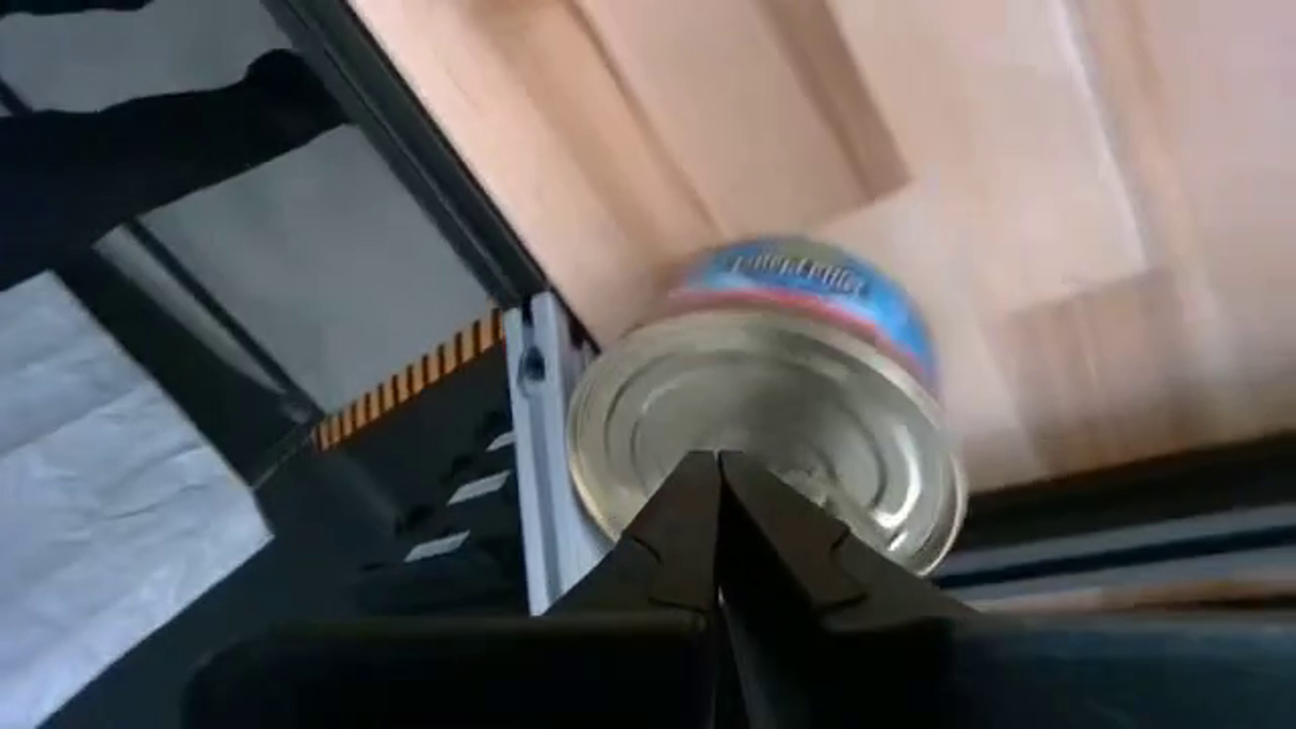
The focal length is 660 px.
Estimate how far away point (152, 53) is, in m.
1.04
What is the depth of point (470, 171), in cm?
17.3
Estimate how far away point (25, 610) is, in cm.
113.8
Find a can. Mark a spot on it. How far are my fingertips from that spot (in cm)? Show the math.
Where the fingertips would meet: pixel (726, 480), depth: about 10.9 cm
Can: pixel (776, 367), depth: about 13.0 cm
Ahead = object depth - fingertip depth = 13.0 - 10.9 = 2.1 cm
Right of the fingertips: about 1.2 cm
Down from the fingertips: about -1.8 cm
Distance = sqrt(ahead^2 + right^2 + down^2) = sqrt(2.1^2 + 1.2^2 + (-1.8)^2) = 3.0 cm
